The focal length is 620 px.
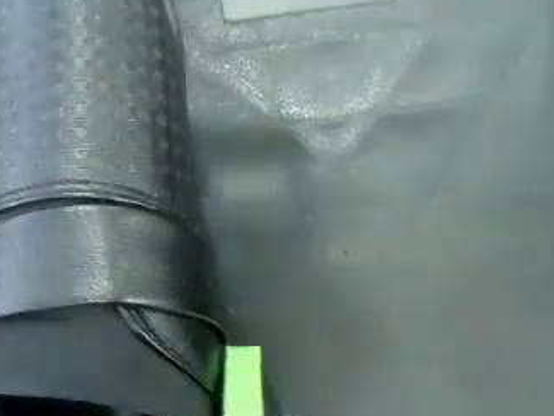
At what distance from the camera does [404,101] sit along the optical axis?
218 mm

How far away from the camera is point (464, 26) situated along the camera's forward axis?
21.6cm

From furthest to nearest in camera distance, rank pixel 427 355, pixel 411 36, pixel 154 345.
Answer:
pixel 427 355, pixel 411 36, pixel 154 345

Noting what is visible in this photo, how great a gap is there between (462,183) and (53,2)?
158 millimetres

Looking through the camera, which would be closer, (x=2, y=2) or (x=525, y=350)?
(x=2, y=2)

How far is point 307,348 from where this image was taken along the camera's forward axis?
9.08 inches

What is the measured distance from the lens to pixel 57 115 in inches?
4.95

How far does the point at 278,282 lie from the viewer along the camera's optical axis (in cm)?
22.6

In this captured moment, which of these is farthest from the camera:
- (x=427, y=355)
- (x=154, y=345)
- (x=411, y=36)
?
(x=427, y=355)

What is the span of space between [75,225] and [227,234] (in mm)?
105

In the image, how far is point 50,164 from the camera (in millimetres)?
122

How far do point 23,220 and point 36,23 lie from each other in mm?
48

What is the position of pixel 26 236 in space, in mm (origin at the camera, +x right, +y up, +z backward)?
(-51, -6, -118)

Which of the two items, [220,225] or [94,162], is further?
[220,225]

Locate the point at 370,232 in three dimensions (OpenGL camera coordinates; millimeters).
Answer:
(35, -9, -225)

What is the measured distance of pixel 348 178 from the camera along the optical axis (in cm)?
22.1

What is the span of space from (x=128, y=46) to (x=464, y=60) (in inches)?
5.27

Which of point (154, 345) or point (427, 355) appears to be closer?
point (154, 345)

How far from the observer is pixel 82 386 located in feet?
0.363

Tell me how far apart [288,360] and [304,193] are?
0.211ft

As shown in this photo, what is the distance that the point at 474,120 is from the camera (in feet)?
0.728

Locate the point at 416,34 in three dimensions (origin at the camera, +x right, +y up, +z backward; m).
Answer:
(0.051, 0.063, -0.215)

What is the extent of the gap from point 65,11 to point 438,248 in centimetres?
15.8
